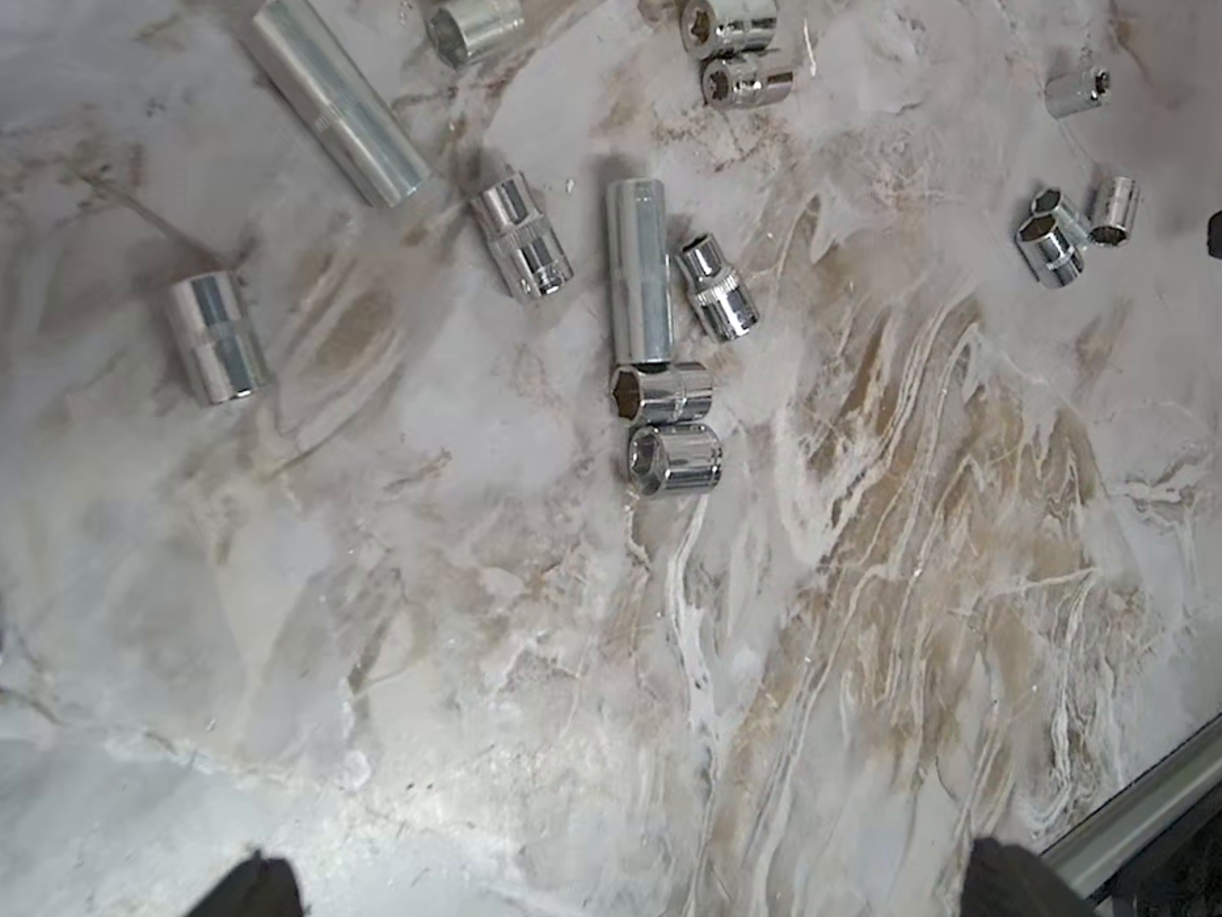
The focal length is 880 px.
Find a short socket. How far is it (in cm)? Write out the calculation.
Location: (671, 454)
Edges: (626, 461), (722, 457)
Span in the image = √((722 - 626)² + (461 - 457)²) = 96 px
Physical span ≈ 2.7 cm
Depth = focal length × physical span / span in the image = 880 × 2.7 / 96 = 24.8 cm
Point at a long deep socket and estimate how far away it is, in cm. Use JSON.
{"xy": [314, 72], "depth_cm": 19.3}
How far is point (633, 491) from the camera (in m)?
0.256
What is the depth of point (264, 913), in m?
0.087
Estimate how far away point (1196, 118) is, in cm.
45.2
